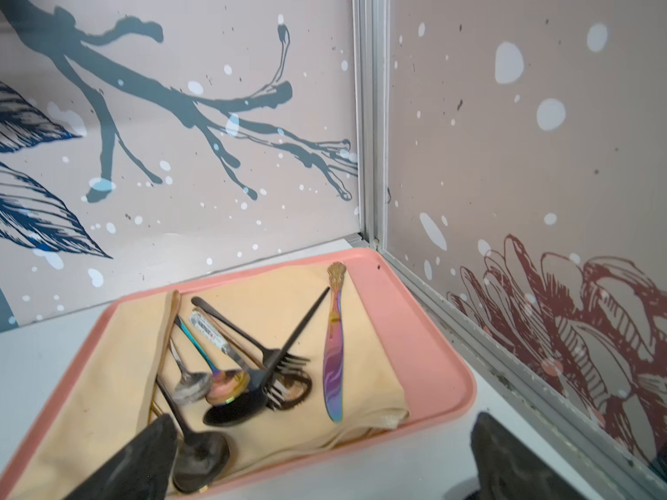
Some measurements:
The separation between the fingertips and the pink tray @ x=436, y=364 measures 224 mm.
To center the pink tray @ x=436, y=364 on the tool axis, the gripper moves 112 mm right and 122 mm down.
